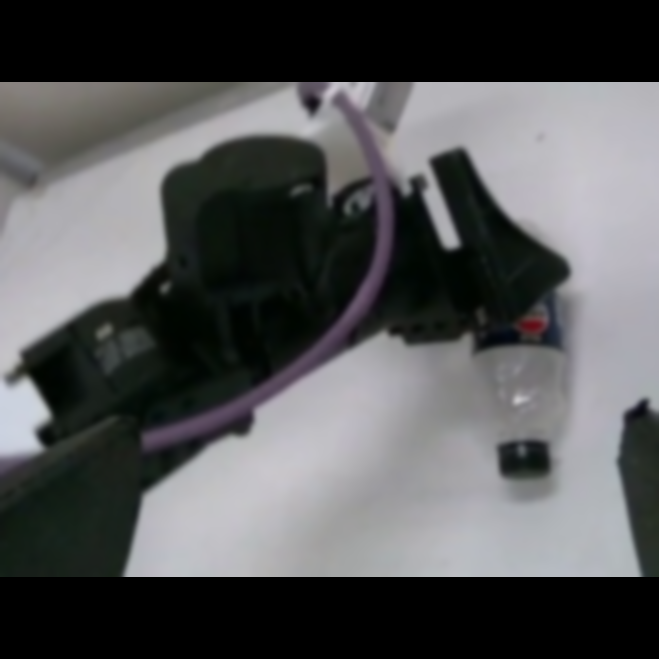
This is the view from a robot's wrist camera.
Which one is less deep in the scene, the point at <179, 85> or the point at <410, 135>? point at <410, 135>
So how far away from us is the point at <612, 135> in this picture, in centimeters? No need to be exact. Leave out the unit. 54
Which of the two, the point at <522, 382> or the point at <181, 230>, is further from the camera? point at <522, 382>
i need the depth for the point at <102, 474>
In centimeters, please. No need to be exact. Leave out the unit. 13
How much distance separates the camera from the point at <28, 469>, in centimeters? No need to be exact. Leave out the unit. 12
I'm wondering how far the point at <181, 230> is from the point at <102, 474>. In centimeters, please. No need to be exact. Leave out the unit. 24
